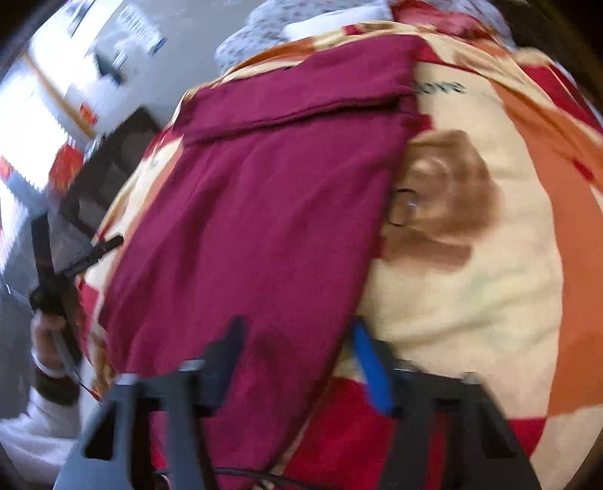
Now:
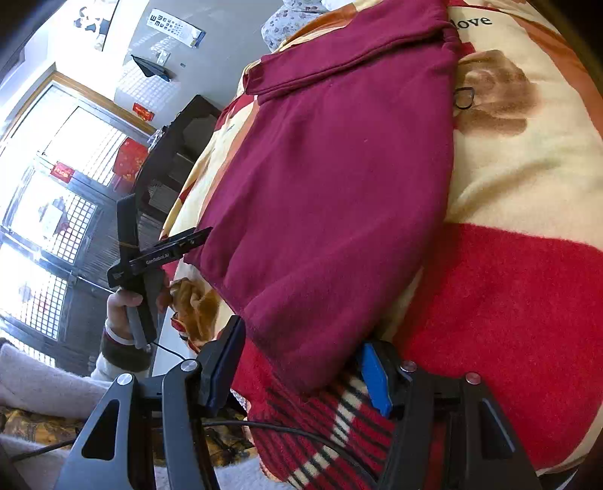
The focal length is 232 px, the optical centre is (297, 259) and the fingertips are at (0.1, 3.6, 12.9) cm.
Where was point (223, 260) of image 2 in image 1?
[124, 345]
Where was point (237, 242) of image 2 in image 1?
[139, 326]
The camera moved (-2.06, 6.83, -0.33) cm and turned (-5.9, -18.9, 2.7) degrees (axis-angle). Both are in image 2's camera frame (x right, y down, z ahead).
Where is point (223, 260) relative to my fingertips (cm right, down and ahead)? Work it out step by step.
In image 1: (124, 345)
Lens distortion: too large to triangulate
Depth by eye ~ 21.6 cm
Right of the camera ~ -7.2 cm
Down from the camera ~ 0.1 cm
From the fingertips = (right, down, depth) - fingertips = (-7.2, 0.1, 21.6) - (0.1, 3.6, 12.9) = (-7.3, -3.5, 8.7) cm
Would closing now pinch that exact spot? no
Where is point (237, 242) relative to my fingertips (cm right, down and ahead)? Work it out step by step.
In image 1: (139, 326)
Lens distortion: too large to triangulate
Depth by eye ~ 21.4 cm
Right of the camera ~ -5.7 cm
Down from the camera ~ -1.5 cm
From the fingertips = (right, down, depth) - fingertips = (-5.7, -1.5, 21.4) - (0.1, 3.6, 12.9) = (-5.8, -5.1, 8.5) cm
Would closing now pinch that exact spot? no
